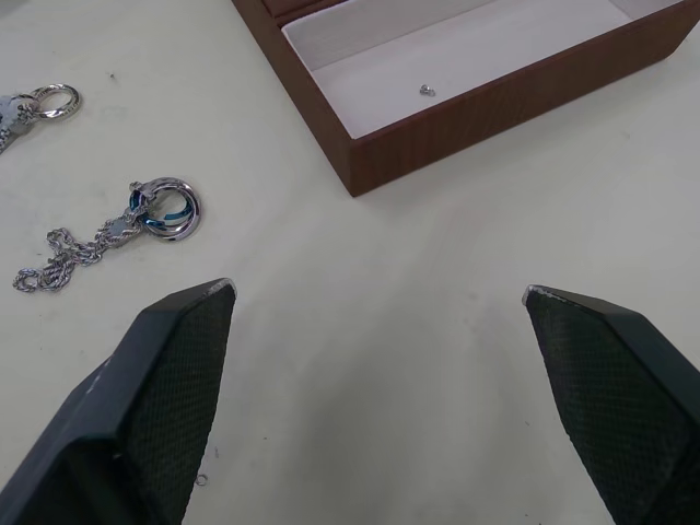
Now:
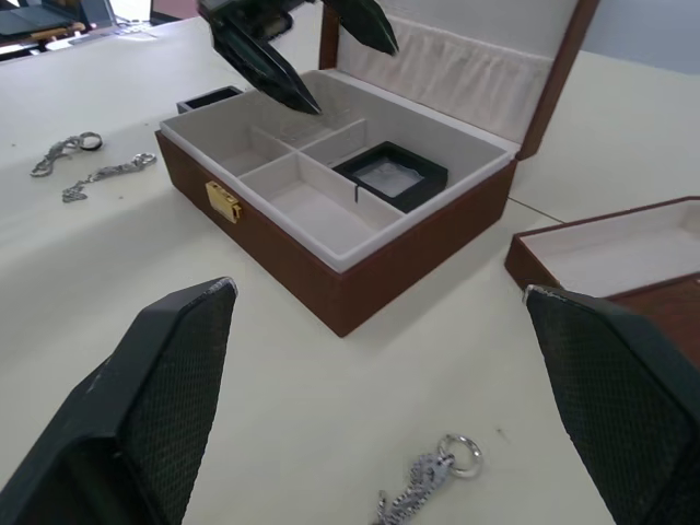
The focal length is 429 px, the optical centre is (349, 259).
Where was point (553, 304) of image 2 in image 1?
on the gripper
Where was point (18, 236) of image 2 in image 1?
out of view
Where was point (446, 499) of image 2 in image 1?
[30, 143]
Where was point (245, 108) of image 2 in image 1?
out of view
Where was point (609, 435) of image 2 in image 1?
on the gripper
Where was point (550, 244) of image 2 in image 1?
out of view
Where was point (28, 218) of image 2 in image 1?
out of view
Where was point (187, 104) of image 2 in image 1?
out of view
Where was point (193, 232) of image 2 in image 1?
out of view
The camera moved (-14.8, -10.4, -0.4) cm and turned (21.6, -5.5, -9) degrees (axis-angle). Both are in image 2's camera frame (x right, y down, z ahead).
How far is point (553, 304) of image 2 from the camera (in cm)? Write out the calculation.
Same point in image 1: it moves with the camera, so can't triangulate
Estimated depth ≈ 8.9 cm
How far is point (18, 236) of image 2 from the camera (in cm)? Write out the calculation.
Same point in image 1: out of view, so can't triangulate
Estimated depth ≈ 32.3 cm
